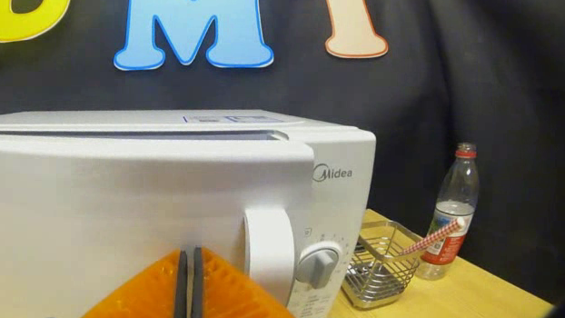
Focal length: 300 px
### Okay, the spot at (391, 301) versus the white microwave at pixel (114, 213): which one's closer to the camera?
white microwave at pixel (114, 213)

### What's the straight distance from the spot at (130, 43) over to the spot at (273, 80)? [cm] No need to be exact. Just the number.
31

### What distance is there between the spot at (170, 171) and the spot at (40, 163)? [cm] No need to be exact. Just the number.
7

